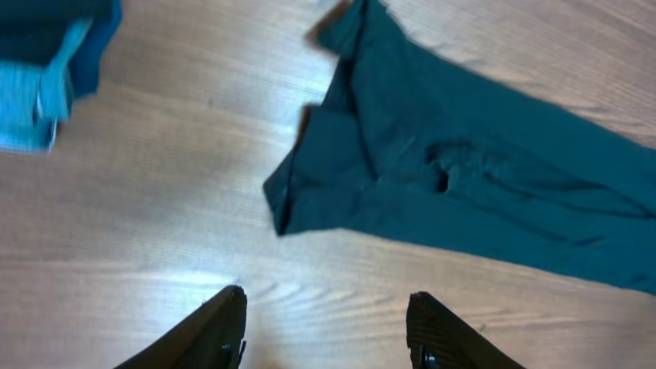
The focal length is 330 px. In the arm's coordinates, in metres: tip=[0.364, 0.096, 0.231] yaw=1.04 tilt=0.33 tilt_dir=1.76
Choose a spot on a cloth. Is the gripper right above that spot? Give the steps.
Cloth: at (35, 86)
Going straight down, the gripper lands at: (267, 161)
Offset right in the picture ≈ -0.145 m
Offset up in the picture ≈ 0.065 m
Picture right, in the arm's axes = (cos(yaw), sin(yaw)) = (cos(1.04), sin(1.04)) = (0.506, 0.862)
Picture up, in the arm's axes = (-sin(yaw), cos(yaw)) = (-0.862, 0.506)
Move = offset right · picture right + offset up · picture up = -0.145 · (0.506, 0.862) + 0.065 · (-0.862, 0.506) = (-0.129, -0.092) m
New position = tip + move = (0.364, 0.096) + (-0.129, -0.092) = (0.235, 0.004) m
Distance to move = √((-0.129)² + (-0.092)²) = 0.158 m
Lined up (within 0.02 m)? 0.158 ≥ 0.02, so no
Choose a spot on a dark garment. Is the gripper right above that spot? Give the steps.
Dark garment: at (441, 162)
Going straight down, the gripper lands at: (267, 161)
Offset right in the picture ≈ 0.176 m
Offset up in the picture ≈ -0.004 m
Picture right, in the arm's axes = (cos(yaw), sin(yaw)) = (cos(1.04), sin(1.04)) = (0.506, 0.862)
Picture up, in the arm's axes = (-sin(yaw), cos(yaw)) = (-0.862, 0.506)
Move = offset right · picture right + offset up · picture up = 0.176 · (0.506, 0.862) + (-0.004) · (-0.862, 0.506) = (0.093, 0.150) m
New position = tip + move = (0.364, 0.096) + (0.093, 0.150) = (0.457, 0.246) m
Distance to move = √(0.093² + 0.150²) = 0.176 m
Lined up (within 0.02 m)? 0.176 ≥ 0.02, so no
